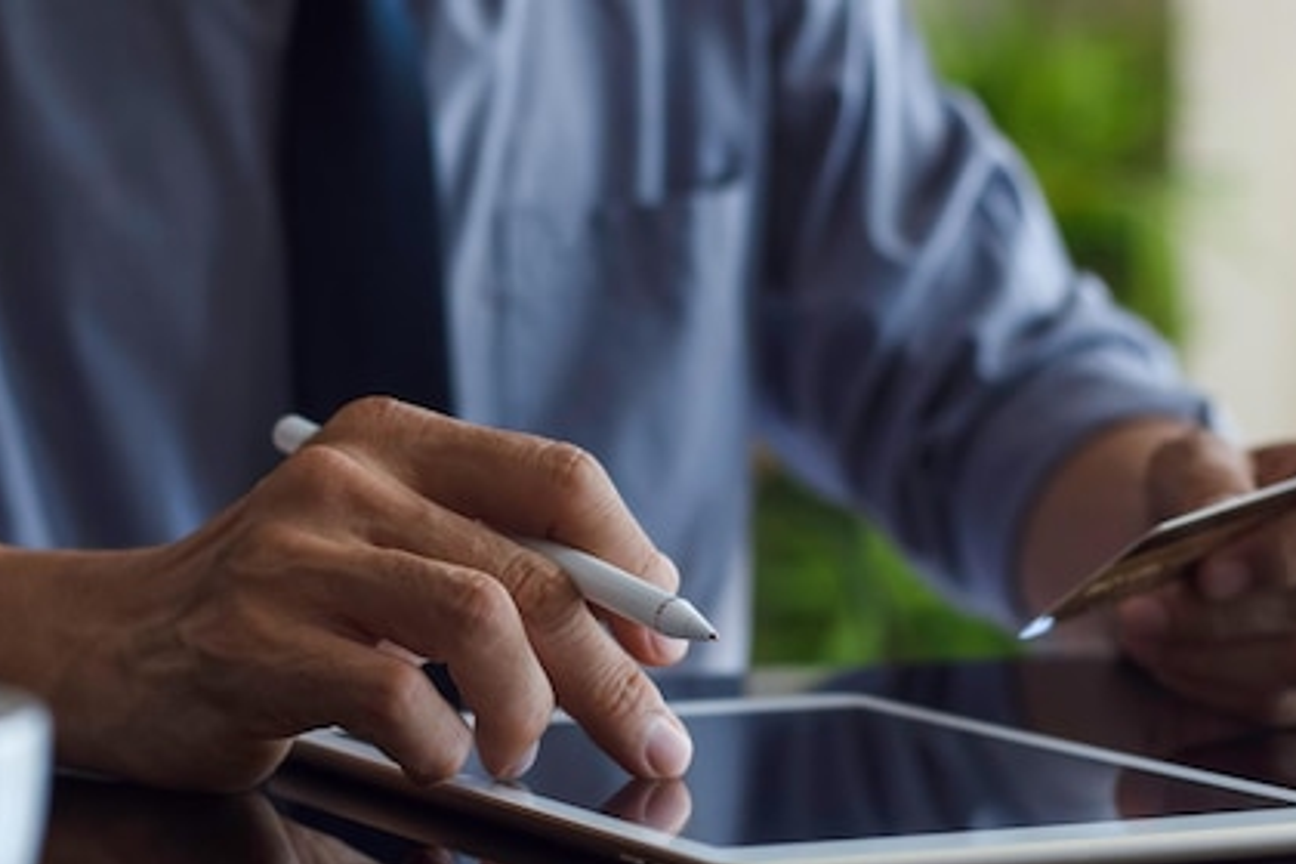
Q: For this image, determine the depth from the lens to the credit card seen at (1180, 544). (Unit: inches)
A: approx. 43.6 in
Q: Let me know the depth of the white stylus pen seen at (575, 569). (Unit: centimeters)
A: approx. 96.4 cm
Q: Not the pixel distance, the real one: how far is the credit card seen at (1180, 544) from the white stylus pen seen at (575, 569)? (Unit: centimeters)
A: approx. 20.4 cm
